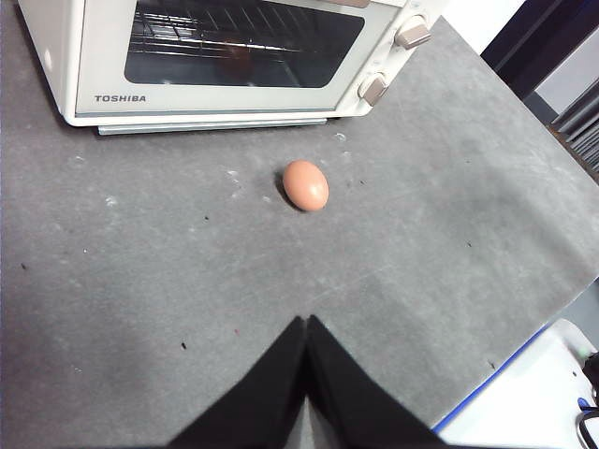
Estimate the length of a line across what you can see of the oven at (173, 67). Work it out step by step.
True size ≈ 37.3 cm
Edge pixels: (42, 67), (401, 67)
Size in the image = 401 - 42 = 359 px
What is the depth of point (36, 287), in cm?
29.5
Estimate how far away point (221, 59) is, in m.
0.373
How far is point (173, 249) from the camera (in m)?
0.360
